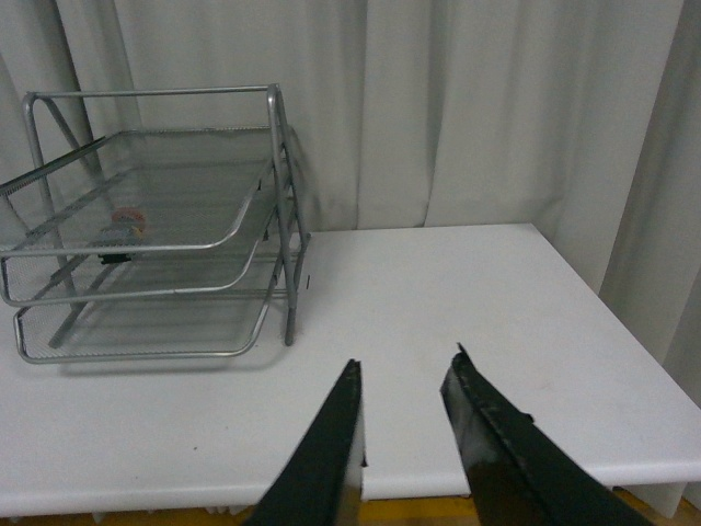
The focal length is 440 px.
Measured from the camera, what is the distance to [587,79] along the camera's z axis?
0.625 metres

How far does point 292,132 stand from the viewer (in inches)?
25.91

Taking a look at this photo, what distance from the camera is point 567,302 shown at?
56.6 centimetres

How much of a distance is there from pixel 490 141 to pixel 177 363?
21.41 inches

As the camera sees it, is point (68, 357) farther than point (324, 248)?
No

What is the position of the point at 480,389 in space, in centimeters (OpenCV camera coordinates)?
(2.5, 2.3, 8.4)

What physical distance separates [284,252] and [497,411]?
0.466 m

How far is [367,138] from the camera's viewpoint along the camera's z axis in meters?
0.663

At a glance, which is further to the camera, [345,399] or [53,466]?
[53,466]

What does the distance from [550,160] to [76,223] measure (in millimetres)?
673

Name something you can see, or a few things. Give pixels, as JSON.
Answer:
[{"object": "rack", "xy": [154, 230]}]

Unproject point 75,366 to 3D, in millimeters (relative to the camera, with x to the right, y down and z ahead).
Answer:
(-316, 112, 495)

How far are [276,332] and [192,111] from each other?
1.177 ft

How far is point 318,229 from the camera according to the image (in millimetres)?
763

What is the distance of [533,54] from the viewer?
606mm

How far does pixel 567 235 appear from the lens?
0.721 m

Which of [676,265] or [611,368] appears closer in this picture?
[611,368]

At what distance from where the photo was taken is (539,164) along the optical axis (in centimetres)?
70.1
